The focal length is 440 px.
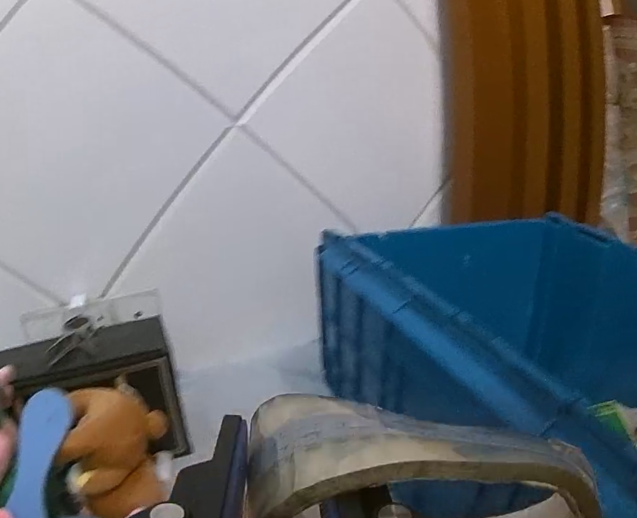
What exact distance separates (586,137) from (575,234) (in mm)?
522

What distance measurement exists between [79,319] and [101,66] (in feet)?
1.301

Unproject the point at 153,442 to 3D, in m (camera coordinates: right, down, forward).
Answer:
(-0.226, 0.249, 0.537)

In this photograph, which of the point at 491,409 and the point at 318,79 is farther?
the point at 318,79

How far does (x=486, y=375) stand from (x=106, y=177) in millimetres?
621

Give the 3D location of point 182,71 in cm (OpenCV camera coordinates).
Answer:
(-21.2, -31.4, 65.2)

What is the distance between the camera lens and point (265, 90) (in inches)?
28.42

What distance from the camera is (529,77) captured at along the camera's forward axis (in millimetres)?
781

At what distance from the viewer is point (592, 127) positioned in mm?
916

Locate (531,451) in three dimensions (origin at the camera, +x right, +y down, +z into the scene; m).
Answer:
(0.054, 0.045, 0.092)

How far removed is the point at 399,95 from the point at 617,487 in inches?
31.67

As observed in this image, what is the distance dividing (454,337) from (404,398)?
8.0cm

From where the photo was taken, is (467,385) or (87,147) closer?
(467,385)

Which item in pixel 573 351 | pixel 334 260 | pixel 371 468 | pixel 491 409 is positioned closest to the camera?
pixel 371 468

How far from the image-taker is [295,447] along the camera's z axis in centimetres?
9.3

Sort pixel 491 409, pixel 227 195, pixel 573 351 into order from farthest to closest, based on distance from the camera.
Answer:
pixel 227 195 → pixel 573 351 → pixel 491 409

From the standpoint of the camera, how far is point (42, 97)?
55.6 cm

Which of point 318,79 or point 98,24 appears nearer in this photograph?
point 98,24

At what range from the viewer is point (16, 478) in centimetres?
30.6

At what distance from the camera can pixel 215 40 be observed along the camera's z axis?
661mm

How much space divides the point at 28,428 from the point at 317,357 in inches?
22.24

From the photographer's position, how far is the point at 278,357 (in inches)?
32.71

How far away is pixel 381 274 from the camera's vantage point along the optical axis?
0.406 meters
